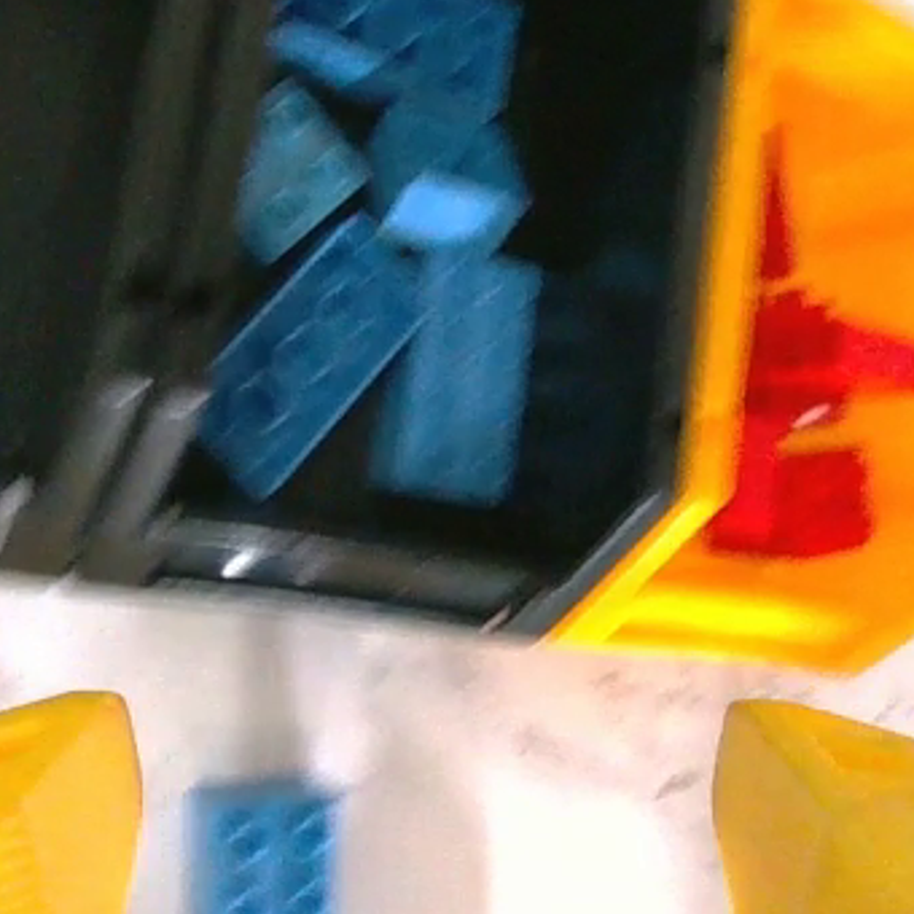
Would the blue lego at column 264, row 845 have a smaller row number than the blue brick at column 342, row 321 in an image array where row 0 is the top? no
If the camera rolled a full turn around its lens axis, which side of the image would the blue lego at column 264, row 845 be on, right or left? left
